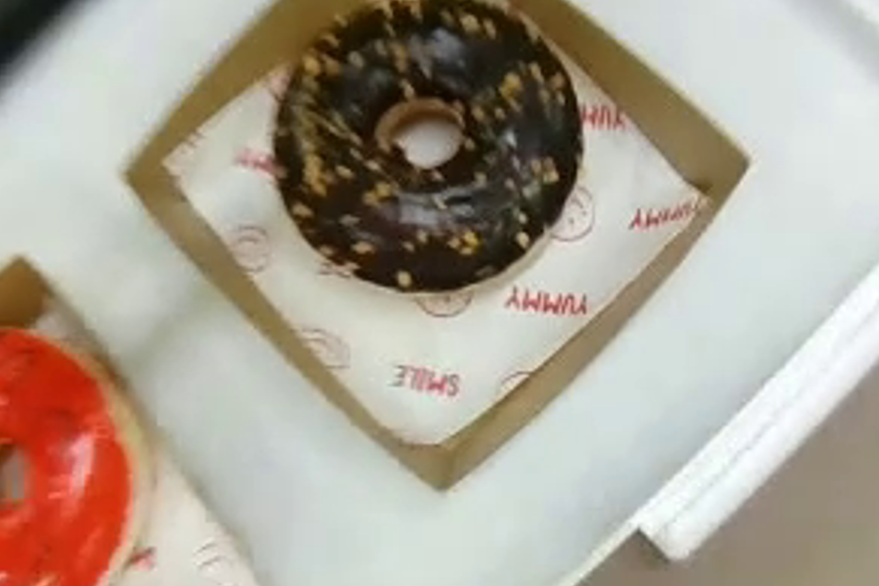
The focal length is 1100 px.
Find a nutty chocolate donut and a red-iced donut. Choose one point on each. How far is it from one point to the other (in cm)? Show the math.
Nutty chocolate donut: pixel (418, 55), depth ≈ 31.1 cm
Red-iced donut: pixel (22, 557), depth ≈ 32.2 cm
Difference in the image plane ≈ 19.1 cm
Depth difference = 32.2 − 31.1 = 1.1 cm
Total distance = √(difference in the image plane² + depth difference²) = √(19.1² + 1.1²) = 19.1 cm
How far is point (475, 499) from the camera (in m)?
0.322
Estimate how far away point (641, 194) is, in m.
0.323
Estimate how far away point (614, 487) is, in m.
0.310
